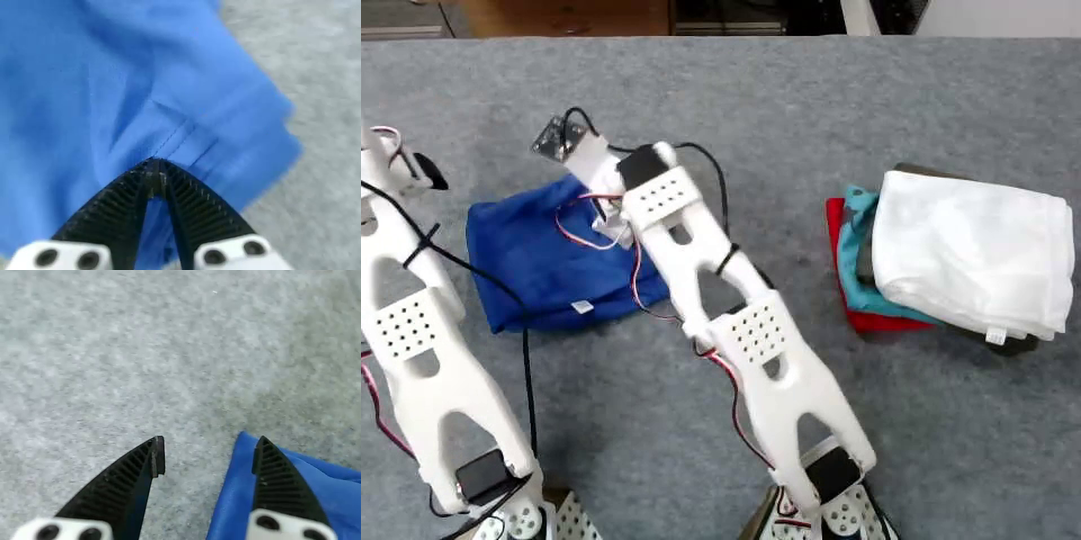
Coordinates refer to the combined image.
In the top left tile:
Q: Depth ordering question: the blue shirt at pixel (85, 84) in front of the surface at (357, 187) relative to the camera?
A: yes
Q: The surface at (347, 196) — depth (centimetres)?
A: Roughly 15.4 cm from the viewpoint.
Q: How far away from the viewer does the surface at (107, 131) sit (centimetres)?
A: It's about 13.3 cm away.
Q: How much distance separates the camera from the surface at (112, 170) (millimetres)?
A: Somewhere near 136 mm.
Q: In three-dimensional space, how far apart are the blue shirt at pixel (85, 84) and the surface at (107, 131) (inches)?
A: About 1.0 in, straight-line.
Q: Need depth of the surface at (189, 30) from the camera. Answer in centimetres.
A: The surface at (189, 30) sits about 12.3 cm away.
